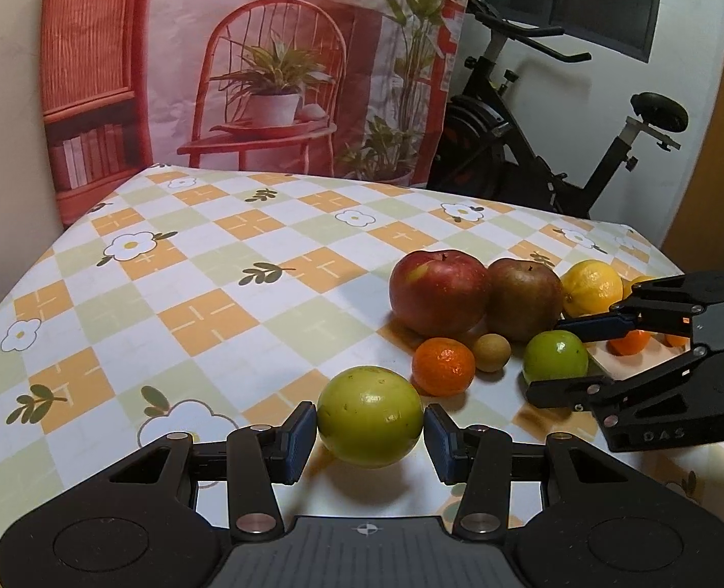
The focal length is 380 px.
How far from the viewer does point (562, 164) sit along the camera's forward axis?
4.456 ft

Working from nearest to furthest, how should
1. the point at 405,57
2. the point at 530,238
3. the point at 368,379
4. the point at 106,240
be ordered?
the point at 368,379 < the point at 106,240 < the point at 530,238 < the point at 405,57

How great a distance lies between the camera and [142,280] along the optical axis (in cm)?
27.9

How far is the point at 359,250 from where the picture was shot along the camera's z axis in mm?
359

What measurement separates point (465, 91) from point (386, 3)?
1.840ft

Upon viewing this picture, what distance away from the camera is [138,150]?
63.8 cm

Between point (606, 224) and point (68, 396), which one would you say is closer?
point (68, 396)

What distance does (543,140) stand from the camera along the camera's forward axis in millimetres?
1383

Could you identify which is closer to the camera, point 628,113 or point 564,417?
point 564,417

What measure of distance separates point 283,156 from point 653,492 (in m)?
1.00

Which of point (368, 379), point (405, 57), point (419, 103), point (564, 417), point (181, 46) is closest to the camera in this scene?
point (368, 379)

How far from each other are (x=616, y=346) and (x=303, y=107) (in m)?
0.89

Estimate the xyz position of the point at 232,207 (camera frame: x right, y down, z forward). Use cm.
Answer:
(-14.7, -10.0, 40.9)

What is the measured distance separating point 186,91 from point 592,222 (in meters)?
0.83

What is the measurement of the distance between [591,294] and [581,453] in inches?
9.43

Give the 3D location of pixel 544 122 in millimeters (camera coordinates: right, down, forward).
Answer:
(757, -734, 1350)

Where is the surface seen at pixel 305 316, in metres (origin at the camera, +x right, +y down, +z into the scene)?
(-0.041, 0.016, 0.271)

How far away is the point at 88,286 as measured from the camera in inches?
10.39

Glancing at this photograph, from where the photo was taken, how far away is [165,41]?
0.55 meters

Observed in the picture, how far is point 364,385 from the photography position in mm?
146

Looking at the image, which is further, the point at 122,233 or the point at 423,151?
the point at 423,151

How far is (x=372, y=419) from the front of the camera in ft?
0.46

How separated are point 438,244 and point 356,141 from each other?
0.81 m
